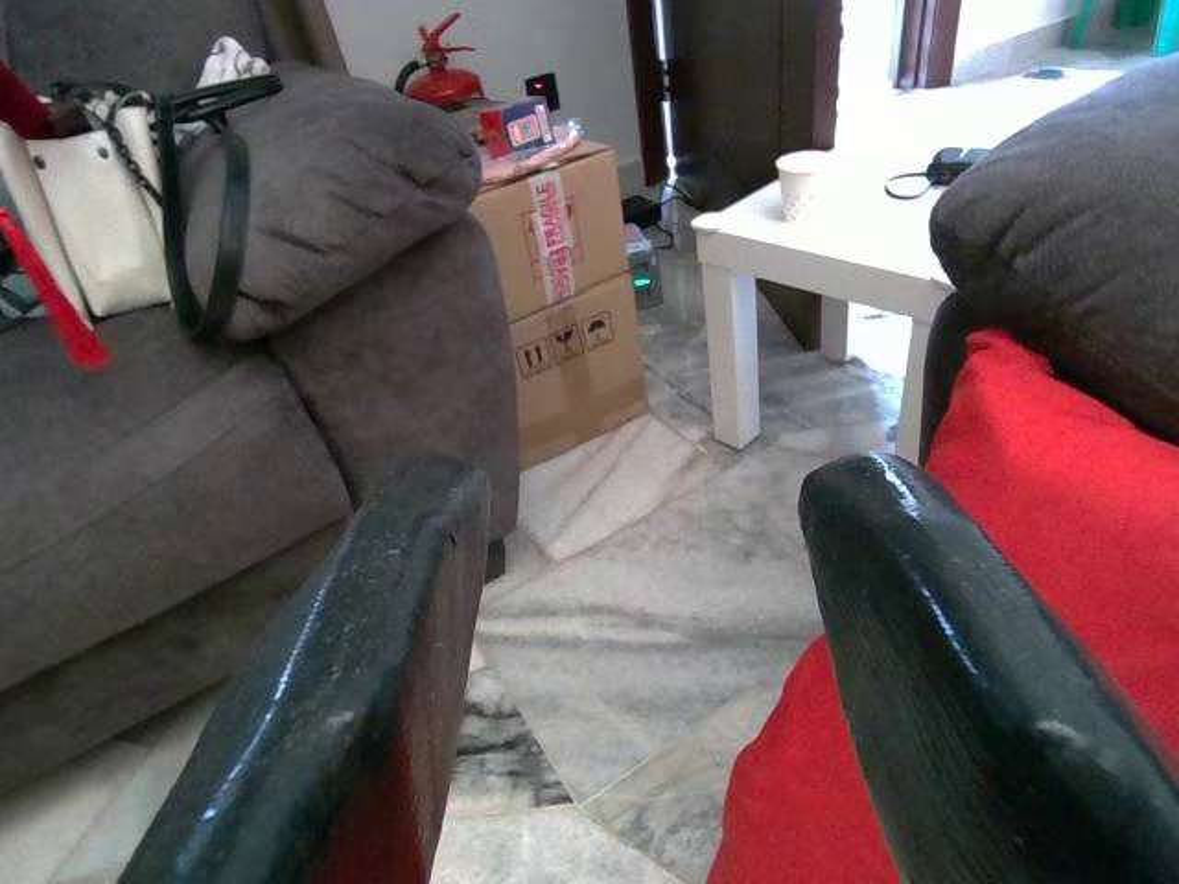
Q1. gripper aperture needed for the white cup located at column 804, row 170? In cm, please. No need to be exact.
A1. Somewhere near 5 centimeters.

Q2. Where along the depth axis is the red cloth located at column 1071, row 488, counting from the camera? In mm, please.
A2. Roughly 334 millimeters from the viewpoint.

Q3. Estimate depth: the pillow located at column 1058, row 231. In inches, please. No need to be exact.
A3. Looks like 15 inches.

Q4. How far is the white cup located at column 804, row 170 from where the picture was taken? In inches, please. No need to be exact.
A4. Somewhere near 33 inches.

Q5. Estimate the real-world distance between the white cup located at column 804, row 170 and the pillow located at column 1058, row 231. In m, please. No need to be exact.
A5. About 0.52 meters.

